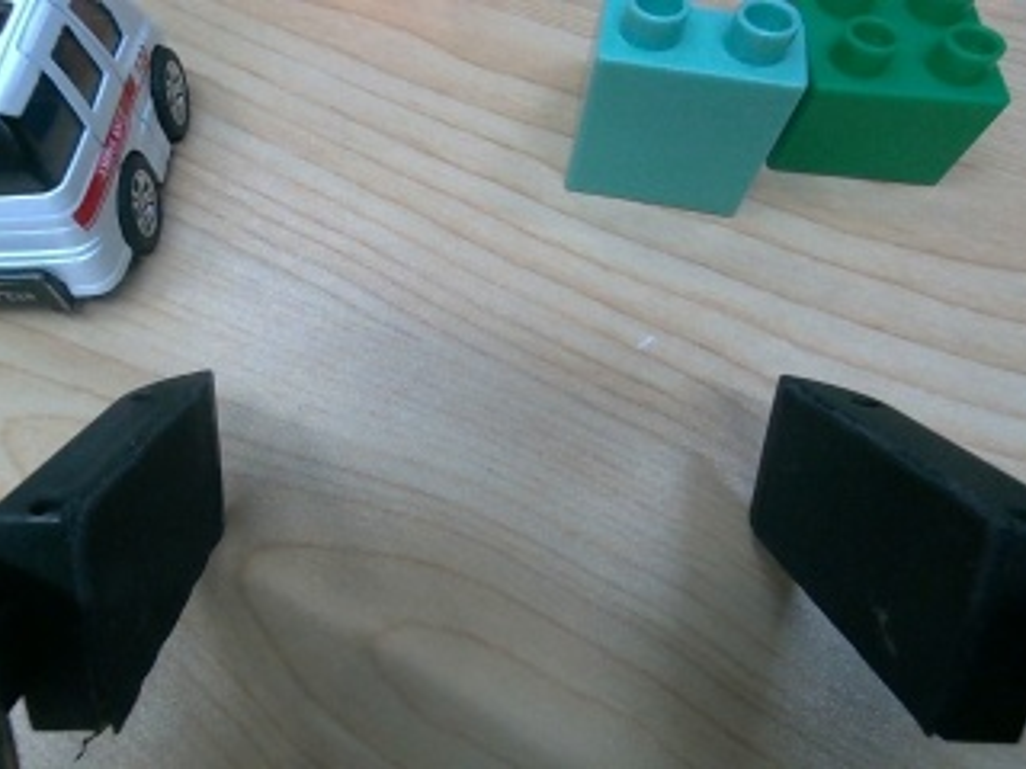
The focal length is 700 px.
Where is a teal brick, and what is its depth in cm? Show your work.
Pixel: (697, 84)
Edge pixels: (589, 81), (791, 115)
Apparent size = sqrt((791 - 589)**2 + (115 - 81)**2) = 205 px
Physical size ~ 3.2 cm
Depth = focal length * physical size / apparent size = 700 * 3.2 / 205 = 10.9 cm
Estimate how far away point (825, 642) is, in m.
0.093
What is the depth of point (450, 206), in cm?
13.0
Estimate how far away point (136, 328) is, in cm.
11.8
